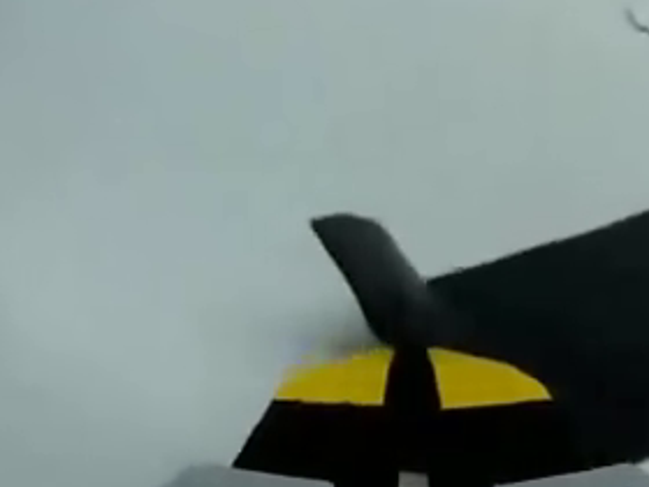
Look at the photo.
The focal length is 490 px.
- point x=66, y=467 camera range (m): 0.15
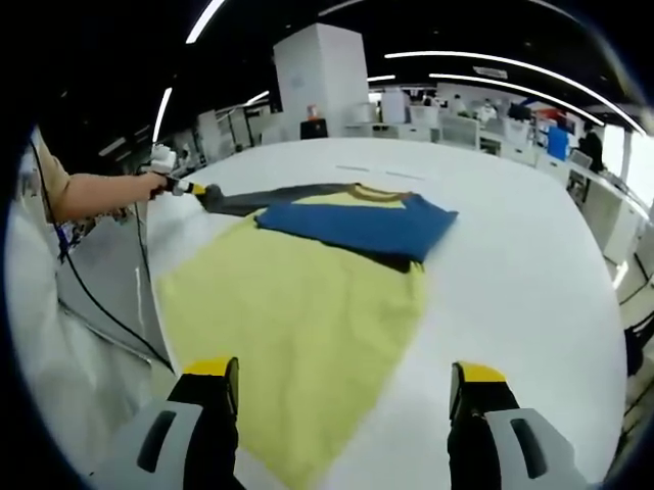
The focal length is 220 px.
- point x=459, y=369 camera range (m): 0.08
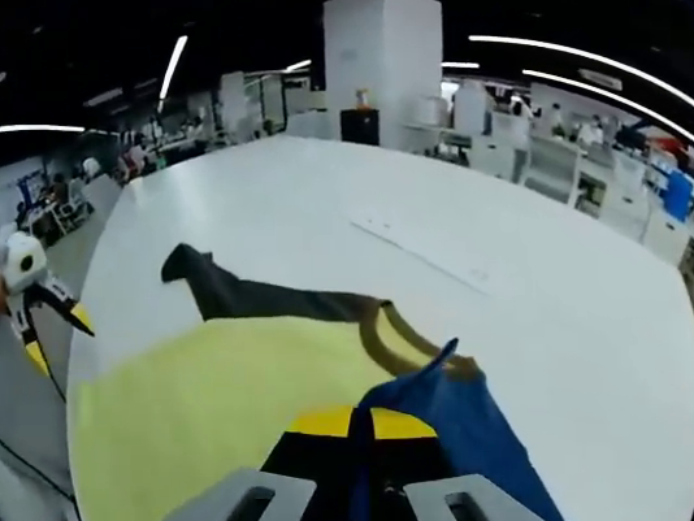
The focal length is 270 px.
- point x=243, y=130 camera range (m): 4.82
